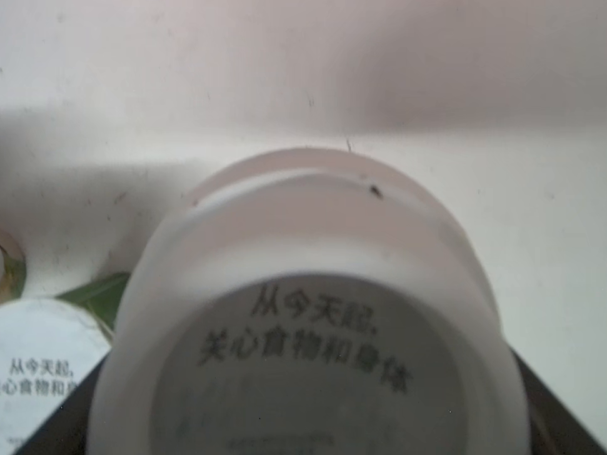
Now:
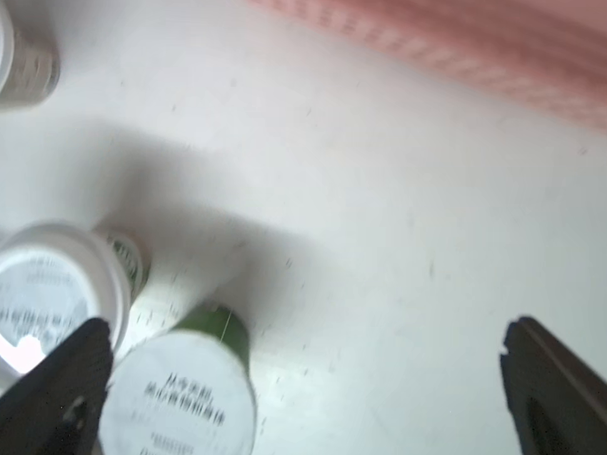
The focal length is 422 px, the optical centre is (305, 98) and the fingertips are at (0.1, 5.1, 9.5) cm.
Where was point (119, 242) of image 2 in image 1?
out of view
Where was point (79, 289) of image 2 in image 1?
out of view
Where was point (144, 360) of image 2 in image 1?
out of view
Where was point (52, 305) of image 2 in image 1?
out of view
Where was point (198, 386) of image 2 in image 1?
[51, 362]
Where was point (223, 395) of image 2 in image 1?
[80, 359]
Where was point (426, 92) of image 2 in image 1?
out of view
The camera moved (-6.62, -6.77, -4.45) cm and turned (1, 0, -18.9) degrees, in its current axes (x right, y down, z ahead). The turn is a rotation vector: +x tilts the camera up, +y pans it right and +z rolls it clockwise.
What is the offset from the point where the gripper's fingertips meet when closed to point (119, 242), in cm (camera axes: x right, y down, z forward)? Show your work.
Match in image 1: out of view, so can't triangulate
Estimated depth ≈ 24.4 cm
Right of the camera ≈ -10.8 cm
Down from the camera ≈ 7.8 cm
From the fingertips = (right, down, depth) - fingertips = (-10.8, 7.8, 24.4) - (0.1, 5.1, 9.5) = (-10.9, 2.7, 14.9) cm
Is that point where the fingertips would close? no
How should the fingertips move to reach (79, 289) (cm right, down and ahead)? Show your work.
Match in image 1: out of view, so can't triangulate
Estimated depth ≈ 18.4 cm
Right of the camera ≈ -9.9 cm
Down from the camera ≈ 7.8 cm
From the fingertips = (right, down, depth) - fingertips = (-9.9, 7.8, 18.4) - (0.1, 5.1, 9.5) = (-10.0, 2.7, 8.9) cm
Is that point where the fingertips would close? no
